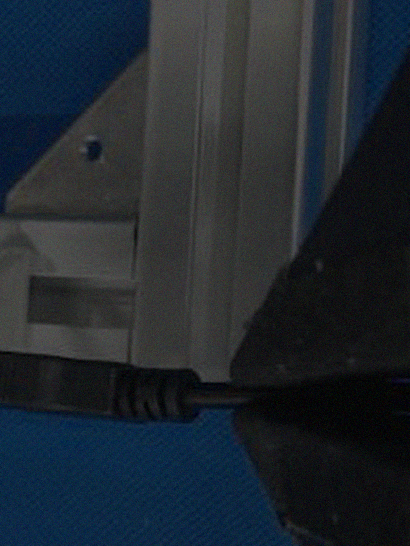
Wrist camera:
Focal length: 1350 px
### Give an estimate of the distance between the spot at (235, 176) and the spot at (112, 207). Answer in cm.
I'd say 2 cm.

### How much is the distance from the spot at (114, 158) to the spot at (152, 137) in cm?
Estimated: 1 cm.

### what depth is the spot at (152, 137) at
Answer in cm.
About 22 cm.

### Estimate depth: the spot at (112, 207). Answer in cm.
About 23 cm from the camera.

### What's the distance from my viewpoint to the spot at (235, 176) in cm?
Looks like 22 cm.

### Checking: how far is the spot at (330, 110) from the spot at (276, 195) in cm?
They're about 2 cm apart.

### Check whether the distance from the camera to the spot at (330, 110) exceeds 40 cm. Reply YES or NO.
NO

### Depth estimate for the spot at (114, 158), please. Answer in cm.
23 cm from the camera.

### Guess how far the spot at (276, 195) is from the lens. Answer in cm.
Estimated at 22 cm.

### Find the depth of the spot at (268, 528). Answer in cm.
24 cm, roughly.

